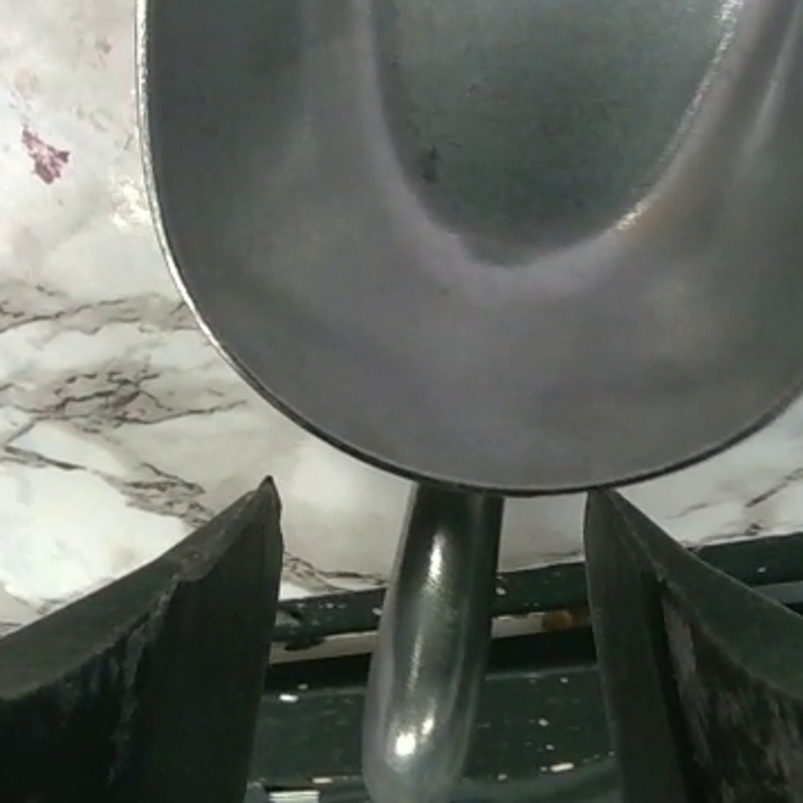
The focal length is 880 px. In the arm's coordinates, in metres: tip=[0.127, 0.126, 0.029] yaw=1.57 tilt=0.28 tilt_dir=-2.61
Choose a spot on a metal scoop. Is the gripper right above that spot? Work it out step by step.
Metal scoop: pixel (575, 144)
Going straight down, the gripper lands at: (432, 511)
Error right in the image ≈ 0.019 m
Error up in the image ≈ 0.058 m
Image right, in the arm's axes = (cos(yaw), sin(yaw)) = (cos(1.57), sin(1.57)) = (0.001, 1.000)
Image up, in the arm's axes = (-sin(yaw), cos(yaw)) = (-1.000, 0.001)
Move = error right · image right + error up · image up = 0.019 · (0.001, 1.000) + 0.058 · (-1.000, 0.001) = (-0.058, 0.019) m
Target = tip + move = (0.127, 0.126) + (-0.058, 0.019) = (0.069, 0.145) m
Distance to move = √((-0.058)² + 0.019²) = 0.061 m
Lined up (within 0.02 m)? 0.061 ≥ 0.02, so no
